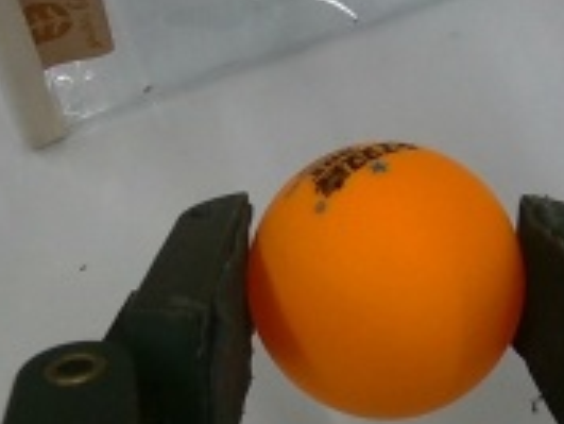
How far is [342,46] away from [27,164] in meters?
0.094

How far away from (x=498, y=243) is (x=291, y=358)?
0.090 ft

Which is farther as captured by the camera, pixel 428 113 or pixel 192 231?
pixel 428 113

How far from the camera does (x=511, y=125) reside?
7.55 inches

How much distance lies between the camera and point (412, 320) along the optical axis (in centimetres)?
7.2

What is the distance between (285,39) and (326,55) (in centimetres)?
1.3

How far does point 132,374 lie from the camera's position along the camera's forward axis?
6.8cm

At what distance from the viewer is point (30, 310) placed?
173 mm

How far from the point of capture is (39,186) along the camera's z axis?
0.610 ft

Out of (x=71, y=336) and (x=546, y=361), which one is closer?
(x=546, y=361)

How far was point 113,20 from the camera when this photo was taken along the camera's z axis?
20.6cm

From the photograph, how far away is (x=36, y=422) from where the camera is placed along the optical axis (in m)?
0.062

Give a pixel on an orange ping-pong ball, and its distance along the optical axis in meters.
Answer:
(387, 278), 0.071 meters

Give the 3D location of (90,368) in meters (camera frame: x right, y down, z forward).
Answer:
(-0.019, 0.015, 0.070)

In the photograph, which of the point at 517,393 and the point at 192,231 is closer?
the point at 192,231

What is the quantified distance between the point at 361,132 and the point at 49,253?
0.088 m

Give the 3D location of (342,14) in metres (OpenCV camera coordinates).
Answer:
(0.019, -0.059, 0.207)

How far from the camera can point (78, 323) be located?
0.563ft
